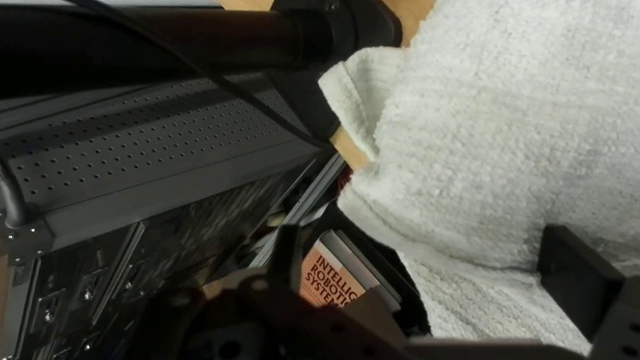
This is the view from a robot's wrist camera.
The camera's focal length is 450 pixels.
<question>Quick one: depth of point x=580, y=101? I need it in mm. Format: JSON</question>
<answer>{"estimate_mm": 146}</answer>
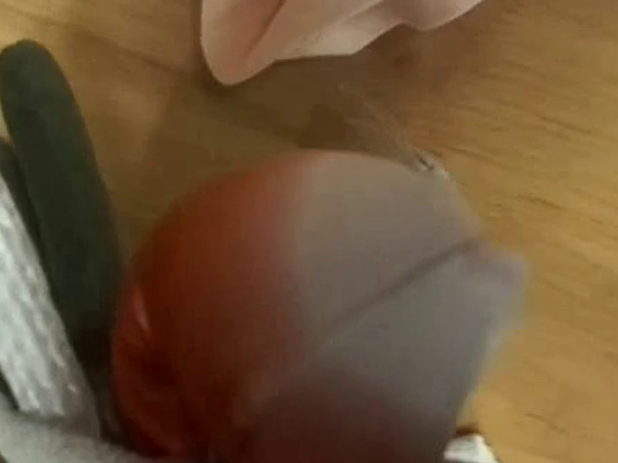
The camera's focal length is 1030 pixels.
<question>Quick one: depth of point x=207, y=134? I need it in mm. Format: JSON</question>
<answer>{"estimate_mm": 314}</answer>
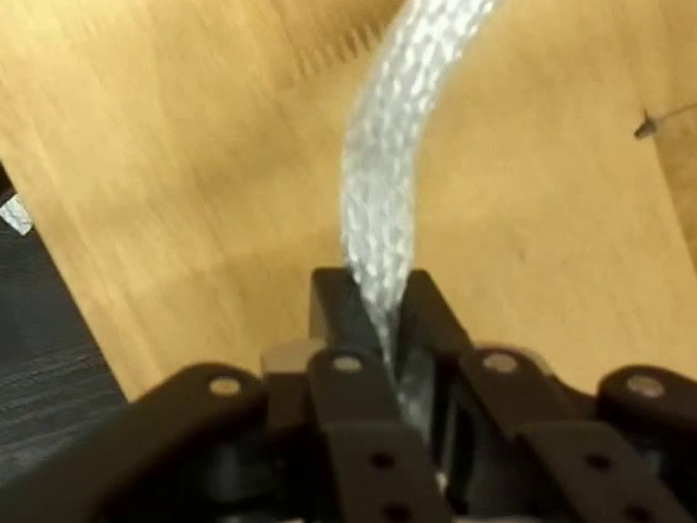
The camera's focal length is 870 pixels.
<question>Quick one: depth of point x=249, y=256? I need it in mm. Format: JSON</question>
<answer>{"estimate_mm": 221}</answer>
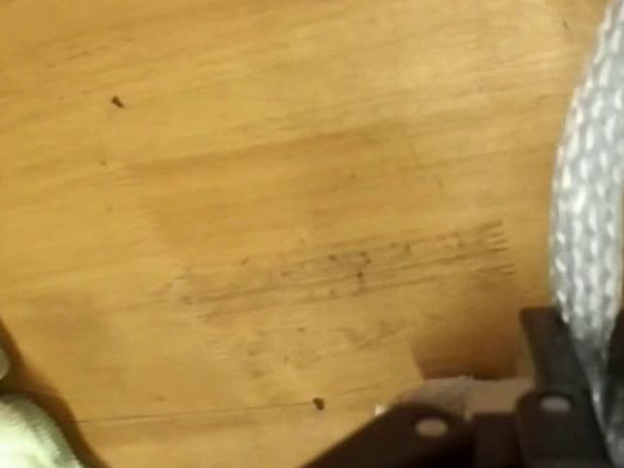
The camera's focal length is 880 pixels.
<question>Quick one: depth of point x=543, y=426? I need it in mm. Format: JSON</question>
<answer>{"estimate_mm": 115}</answer>
